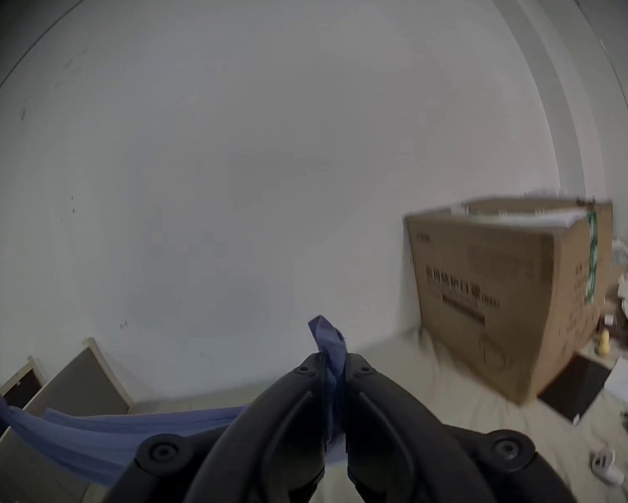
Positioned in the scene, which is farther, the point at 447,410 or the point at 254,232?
the point at 254,232

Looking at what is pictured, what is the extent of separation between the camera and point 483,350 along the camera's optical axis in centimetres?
52.4

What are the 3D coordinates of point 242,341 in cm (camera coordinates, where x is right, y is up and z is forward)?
(-28.3, -34.6, 85.0)

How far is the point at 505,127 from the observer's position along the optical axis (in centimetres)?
85.4

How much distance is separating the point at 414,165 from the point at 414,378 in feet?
2.555

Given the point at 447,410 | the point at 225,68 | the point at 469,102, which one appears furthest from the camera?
the point at 469,102

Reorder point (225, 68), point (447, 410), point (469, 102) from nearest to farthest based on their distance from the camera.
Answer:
1. point (447, 410)
2. point (225, 68)
3. point (469, 102)

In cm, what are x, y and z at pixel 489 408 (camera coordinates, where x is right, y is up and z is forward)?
(46.2, -42.1, 41.6)

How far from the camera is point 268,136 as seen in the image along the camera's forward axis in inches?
29.26

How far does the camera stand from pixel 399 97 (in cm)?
77.0

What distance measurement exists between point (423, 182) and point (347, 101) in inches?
16.87

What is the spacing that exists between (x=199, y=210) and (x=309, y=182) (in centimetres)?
39.5

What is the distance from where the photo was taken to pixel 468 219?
541 millimetres

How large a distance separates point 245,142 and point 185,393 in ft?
3.505

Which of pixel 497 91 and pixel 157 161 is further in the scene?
pixel 497 91

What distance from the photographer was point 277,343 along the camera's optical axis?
870 millimetres

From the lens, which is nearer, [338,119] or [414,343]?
[338,119]

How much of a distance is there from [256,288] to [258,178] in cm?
38.2

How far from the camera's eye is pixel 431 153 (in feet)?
2.706

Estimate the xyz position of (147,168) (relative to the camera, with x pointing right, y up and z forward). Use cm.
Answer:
(-61.4, 30.6, 69.7)

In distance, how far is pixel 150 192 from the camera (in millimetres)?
715

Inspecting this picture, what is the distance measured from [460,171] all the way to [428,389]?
2.864 ft

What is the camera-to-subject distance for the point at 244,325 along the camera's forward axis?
843 millimetres
